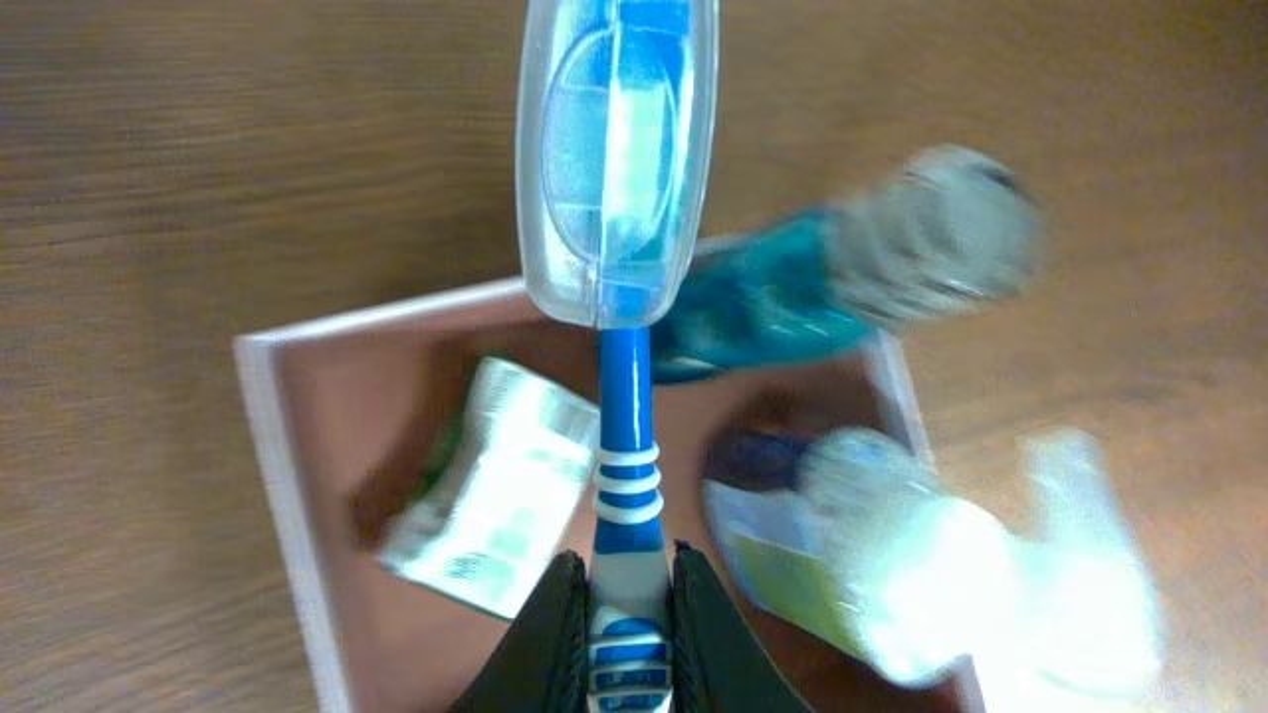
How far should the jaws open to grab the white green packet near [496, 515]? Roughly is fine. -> Approx. 50mm
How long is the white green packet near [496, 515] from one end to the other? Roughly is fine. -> Approx. 85mm
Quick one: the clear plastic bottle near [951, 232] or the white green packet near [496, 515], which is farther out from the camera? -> The white green packet
